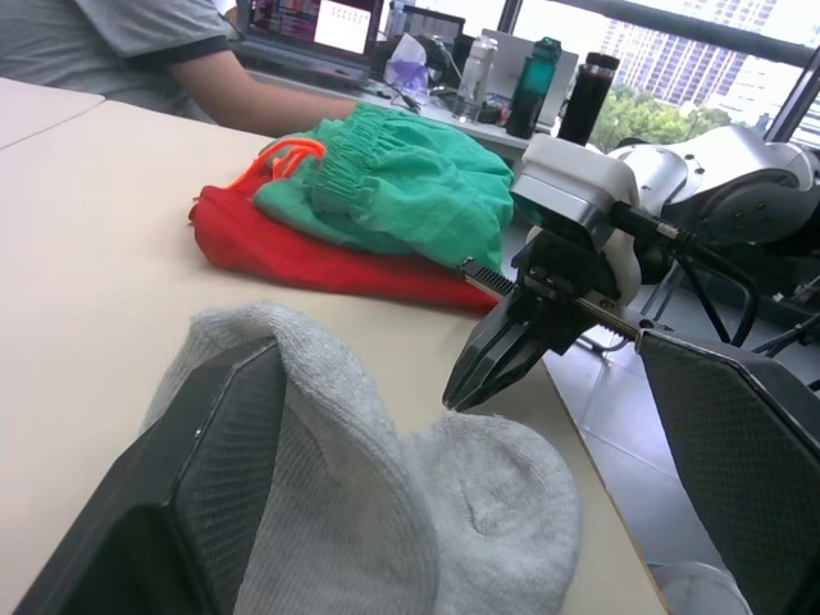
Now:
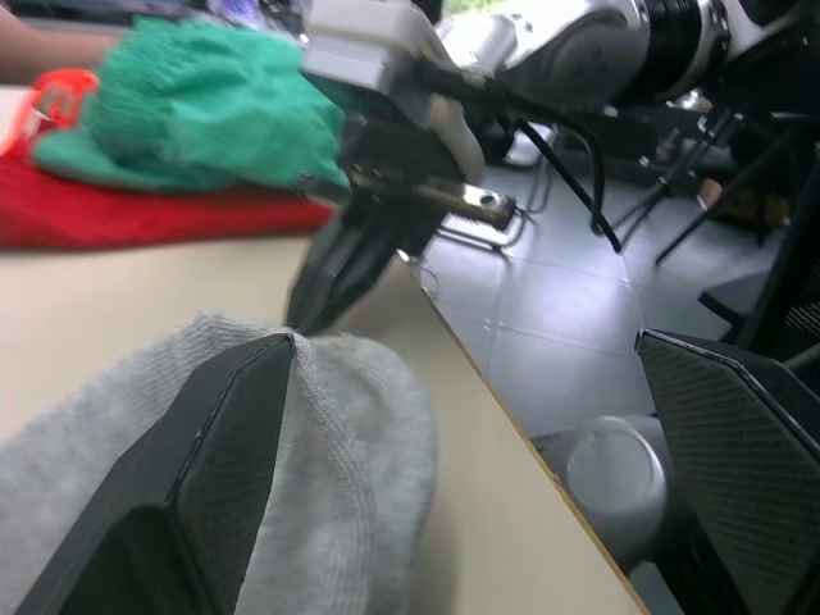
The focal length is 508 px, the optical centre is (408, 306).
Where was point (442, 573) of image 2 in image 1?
out of view
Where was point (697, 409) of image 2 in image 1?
on the gripper
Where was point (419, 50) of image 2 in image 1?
[619, 196]
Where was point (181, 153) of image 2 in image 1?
[374, 221]
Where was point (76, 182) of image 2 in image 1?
[281, 224]
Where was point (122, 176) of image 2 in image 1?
[318, 227]
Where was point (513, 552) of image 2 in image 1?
out of view
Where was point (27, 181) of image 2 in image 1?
[248, 216]
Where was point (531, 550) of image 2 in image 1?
out of view
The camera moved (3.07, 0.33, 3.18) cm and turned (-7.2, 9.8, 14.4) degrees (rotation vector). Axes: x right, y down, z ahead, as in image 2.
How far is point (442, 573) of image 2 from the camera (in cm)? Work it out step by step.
Match in image 1: out of view, so can't triangulate
Depth by eye ≈ 14.8 cm
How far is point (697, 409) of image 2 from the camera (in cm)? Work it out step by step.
Match in image 1: it moves with the camera, so can't triangulate
Depth by eye ≈ 8.0 cm
